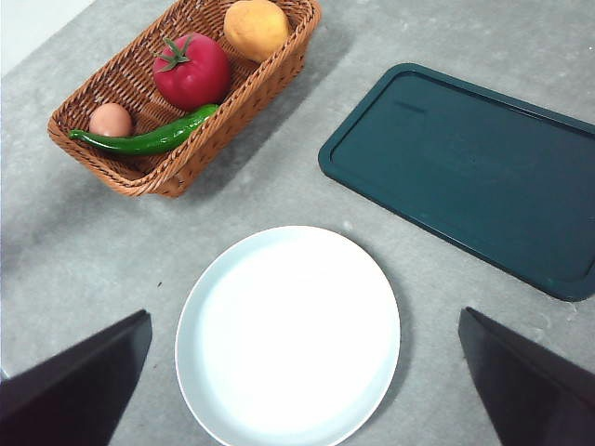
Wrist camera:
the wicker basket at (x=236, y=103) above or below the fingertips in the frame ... Above
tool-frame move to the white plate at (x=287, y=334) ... Left: 1.5cm, down: 14.1cm and forward: 18.6cm
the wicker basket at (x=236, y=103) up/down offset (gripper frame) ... Up: 3.2cm
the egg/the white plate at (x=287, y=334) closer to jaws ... The white plate
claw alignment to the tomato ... Left: 11.6cm and up: 6.0cm
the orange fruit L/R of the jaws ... Left
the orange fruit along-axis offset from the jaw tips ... 39.4cm
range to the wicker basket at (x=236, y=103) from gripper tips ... 32.8cm
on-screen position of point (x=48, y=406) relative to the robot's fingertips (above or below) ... Below
